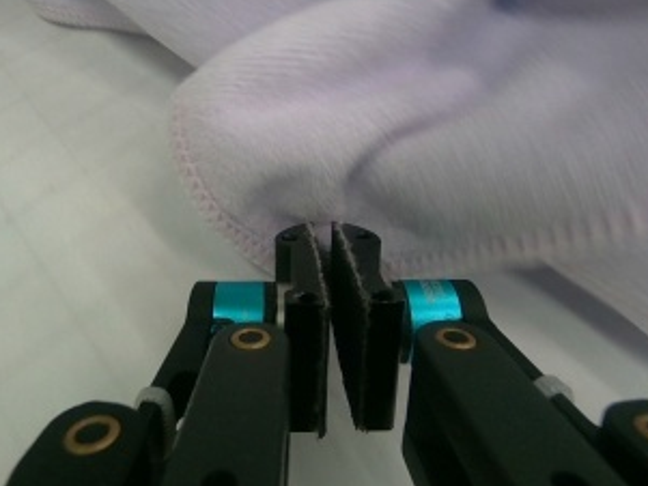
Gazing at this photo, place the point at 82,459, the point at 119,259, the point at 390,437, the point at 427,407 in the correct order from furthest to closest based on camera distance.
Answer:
the point at 119,259
the point at 390,437
the point at 427,407
the point at 82,459

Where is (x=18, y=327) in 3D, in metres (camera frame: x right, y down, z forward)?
(-0.075, 0.021, 0.107)

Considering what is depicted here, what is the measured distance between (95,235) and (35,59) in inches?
3.04

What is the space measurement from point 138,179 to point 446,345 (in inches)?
3.91

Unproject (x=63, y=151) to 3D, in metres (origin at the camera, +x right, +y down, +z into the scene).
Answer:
(-0.078, -0.028, 0.133)

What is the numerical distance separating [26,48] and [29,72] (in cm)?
1.2

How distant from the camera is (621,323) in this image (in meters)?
0.121

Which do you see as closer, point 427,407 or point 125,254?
point 427,407

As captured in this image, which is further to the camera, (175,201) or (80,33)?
(80,33)

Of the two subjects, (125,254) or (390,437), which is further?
(125,254)

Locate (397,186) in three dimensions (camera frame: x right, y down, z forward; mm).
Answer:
(19, -15, 126)

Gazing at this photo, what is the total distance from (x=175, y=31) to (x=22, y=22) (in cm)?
6.6

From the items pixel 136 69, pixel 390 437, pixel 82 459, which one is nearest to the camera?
pixel 82 459

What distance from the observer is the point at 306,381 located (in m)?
0.080

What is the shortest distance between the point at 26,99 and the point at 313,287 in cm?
12.4

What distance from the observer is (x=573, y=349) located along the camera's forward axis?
4.60 inches

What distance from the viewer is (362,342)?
79mm

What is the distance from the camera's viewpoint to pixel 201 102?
0.363 feet

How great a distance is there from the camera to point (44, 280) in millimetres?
114

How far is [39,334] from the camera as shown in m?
0.107

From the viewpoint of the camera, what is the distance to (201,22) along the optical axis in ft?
0.463

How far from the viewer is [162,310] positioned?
0.112 meters

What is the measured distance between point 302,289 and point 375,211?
0.131ft
